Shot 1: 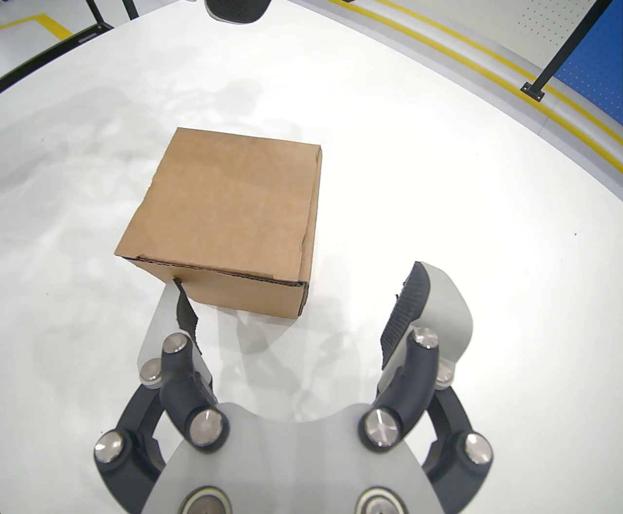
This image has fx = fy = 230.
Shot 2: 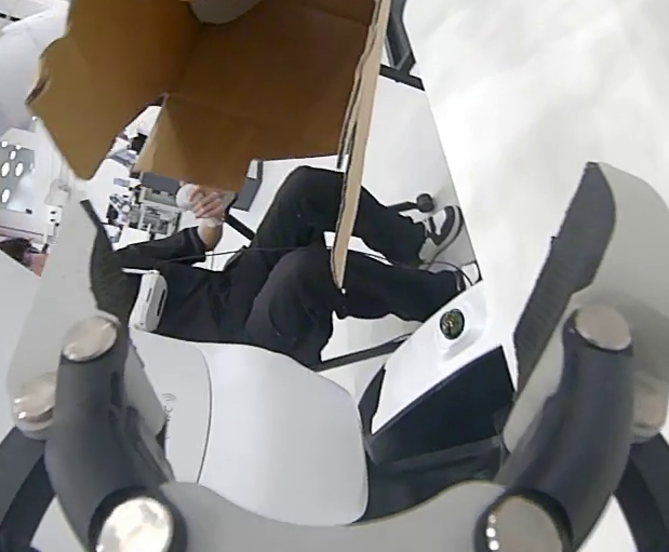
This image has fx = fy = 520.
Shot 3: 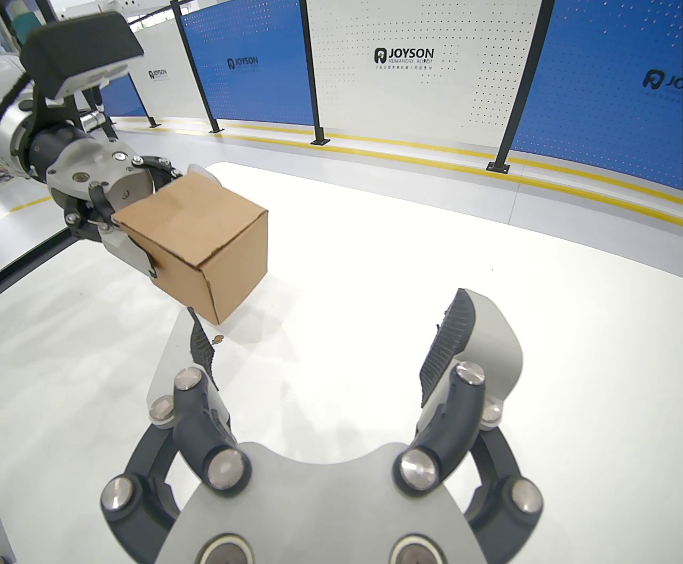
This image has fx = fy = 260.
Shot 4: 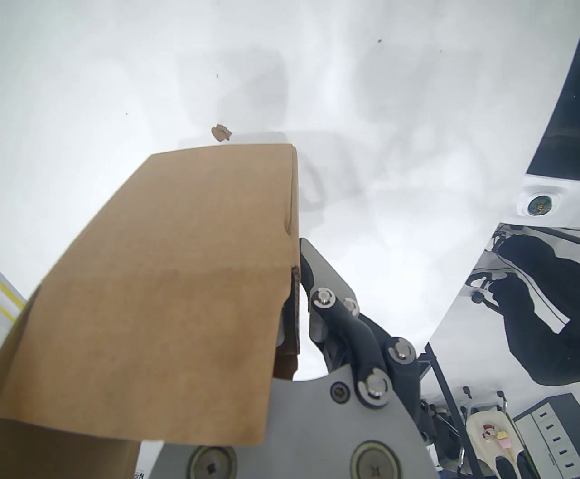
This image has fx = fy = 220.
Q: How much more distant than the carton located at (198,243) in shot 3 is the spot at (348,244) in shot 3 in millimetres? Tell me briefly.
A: Around 186 mm, I think.
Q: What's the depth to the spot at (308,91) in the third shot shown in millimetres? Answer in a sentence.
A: I'd say 2044 mm.
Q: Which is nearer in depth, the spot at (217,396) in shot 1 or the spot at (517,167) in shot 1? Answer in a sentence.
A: The spot at (217,396) in shot 1 is nearer.
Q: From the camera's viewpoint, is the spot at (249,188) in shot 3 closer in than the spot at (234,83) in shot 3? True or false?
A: True
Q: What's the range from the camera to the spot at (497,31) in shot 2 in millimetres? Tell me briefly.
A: Roughly 417 mm from the viewpoint.
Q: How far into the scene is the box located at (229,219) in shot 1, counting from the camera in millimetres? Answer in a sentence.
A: That's 108 mm.
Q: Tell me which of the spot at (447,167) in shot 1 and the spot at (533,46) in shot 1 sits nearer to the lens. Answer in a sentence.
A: It's the spot at (447,167) in shot 1.
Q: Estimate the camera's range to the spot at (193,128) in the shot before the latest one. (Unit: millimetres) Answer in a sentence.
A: It's 3072 mm away.
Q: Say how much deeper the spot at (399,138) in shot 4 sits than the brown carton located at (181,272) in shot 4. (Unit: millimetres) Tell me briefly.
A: About 95 mm further away.
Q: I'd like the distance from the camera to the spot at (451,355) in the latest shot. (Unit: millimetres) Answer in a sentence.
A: It's 1532 mm away.
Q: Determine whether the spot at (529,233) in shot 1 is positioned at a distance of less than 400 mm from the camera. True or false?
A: True
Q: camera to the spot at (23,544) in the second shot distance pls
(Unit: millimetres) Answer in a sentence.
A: It's roughly 81 mm from the lens.
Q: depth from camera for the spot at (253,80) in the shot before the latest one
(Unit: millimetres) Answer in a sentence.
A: It's roughly 2227 mm from the lens.
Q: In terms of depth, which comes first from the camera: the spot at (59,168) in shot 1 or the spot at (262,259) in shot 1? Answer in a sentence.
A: The spot at (262,259) in shot 1 is nearer.
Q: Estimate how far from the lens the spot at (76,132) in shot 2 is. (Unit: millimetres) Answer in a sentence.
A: It's about 143 mm away.
